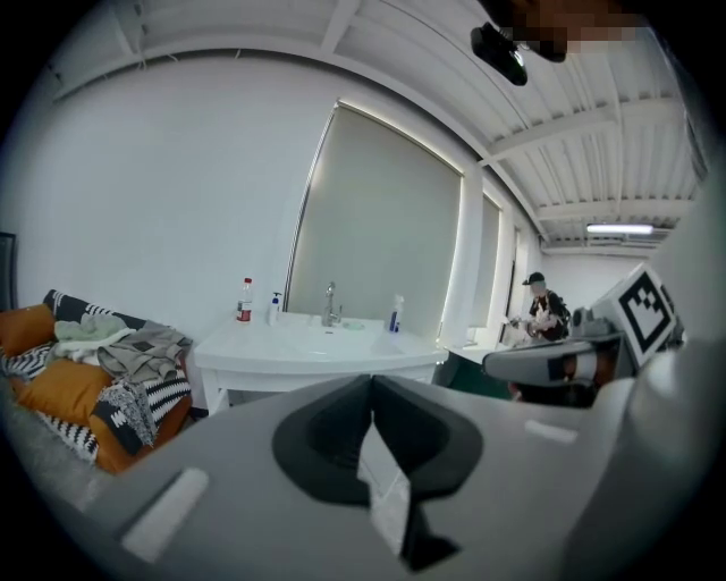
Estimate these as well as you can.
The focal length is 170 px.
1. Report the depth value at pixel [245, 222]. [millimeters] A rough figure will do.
~761 millimetres.
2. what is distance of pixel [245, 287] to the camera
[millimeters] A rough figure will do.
~656 millimetres.
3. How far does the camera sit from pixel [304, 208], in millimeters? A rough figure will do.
~1025 millimetres.
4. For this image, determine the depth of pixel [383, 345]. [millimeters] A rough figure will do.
~764 millimetres.
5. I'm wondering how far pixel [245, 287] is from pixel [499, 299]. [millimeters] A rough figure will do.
~2777 millimetres.
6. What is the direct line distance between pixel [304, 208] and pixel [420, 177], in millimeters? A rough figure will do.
~1101 millimetres.
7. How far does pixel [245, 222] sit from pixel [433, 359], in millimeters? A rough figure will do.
~1162 millimetres.
